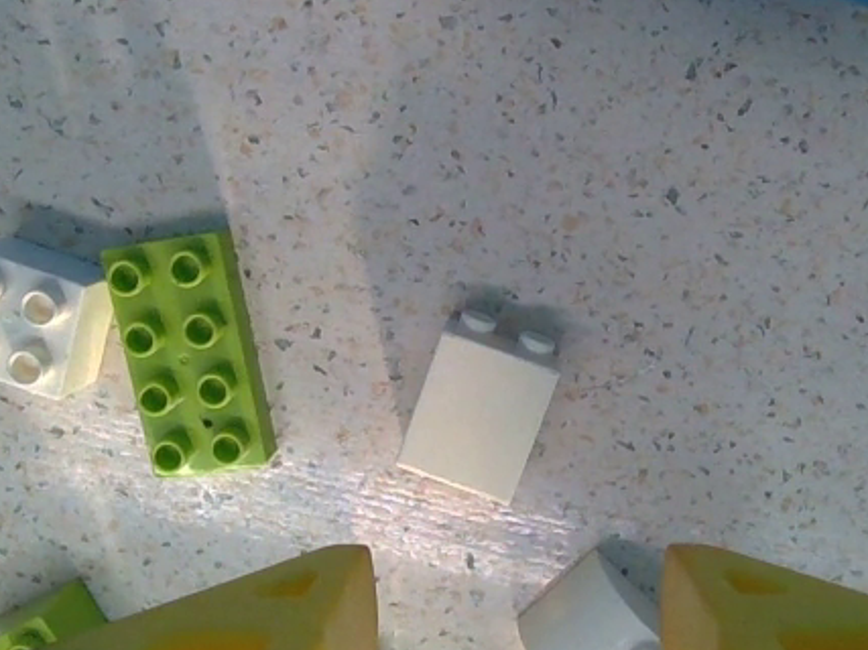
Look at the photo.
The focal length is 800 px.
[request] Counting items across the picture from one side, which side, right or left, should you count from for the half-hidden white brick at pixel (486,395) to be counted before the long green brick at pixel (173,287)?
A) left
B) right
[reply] B) right
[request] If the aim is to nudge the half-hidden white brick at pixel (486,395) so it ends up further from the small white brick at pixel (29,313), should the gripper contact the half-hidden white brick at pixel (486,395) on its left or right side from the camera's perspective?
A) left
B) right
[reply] A) left
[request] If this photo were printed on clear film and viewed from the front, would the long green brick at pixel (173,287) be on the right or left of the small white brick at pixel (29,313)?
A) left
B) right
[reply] B) right
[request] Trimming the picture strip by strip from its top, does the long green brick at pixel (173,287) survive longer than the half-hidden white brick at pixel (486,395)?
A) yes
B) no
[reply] B) no
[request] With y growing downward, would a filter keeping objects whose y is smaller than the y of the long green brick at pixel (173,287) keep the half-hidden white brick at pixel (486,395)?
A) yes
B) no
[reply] B) no
